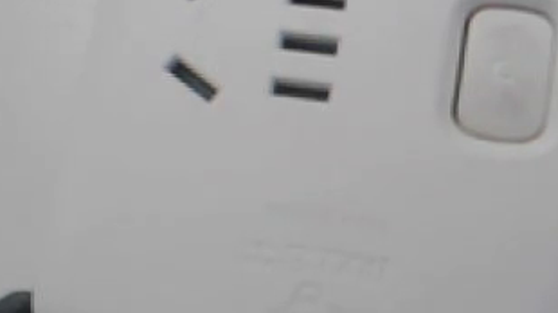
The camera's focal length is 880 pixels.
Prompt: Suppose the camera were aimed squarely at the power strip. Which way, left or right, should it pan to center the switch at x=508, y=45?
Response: right

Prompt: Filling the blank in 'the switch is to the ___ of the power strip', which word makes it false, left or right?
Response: left

